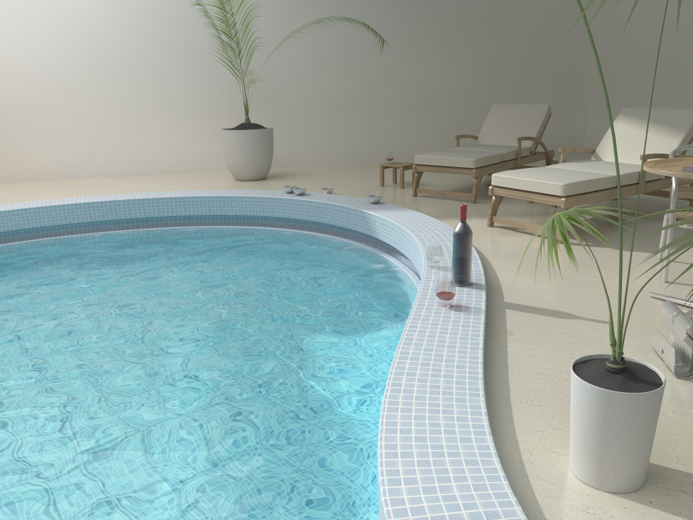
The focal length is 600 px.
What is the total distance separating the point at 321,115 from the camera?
8.67 metres

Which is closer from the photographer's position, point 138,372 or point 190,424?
point 190,424

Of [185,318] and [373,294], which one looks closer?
[185,318]

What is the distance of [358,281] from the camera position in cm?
443

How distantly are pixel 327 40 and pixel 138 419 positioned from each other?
6933 mm

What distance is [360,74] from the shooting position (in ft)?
28.3

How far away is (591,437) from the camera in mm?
1681

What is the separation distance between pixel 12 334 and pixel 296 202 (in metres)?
2.93

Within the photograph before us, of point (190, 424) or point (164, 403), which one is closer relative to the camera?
point (190, 424)

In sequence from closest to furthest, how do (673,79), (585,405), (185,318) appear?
(585,405) < (185,318) < (673,79)

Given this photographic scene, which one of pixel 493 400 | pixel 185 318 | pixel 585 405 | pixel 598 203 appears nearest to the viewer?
pixel 585 405

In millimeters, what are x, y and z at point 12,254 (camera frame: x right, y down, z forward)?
(-3041, -52, 5465)

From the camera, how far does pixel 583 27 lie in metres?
9.11

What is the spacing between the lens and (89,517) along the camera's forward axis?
6.70 ft

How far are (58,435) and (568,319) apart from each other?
2.38m

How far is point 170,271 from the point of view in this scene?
479 cm

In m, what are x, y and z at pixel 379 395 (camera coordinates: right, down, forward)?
(0.16, 0.63, 2.79)

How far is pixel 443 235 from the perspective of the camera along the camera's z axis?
4.28 m

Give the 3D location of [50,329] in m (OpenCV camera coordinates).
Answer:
(-1.82, 0.43, 3.69)

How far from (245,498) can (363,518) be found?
16.9 inches

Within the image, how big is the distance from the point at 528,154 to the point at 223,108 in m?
4.24

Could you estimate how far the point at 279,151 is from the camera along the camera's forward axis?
870 centimetres

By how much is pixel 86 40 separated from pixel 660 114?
269 inches
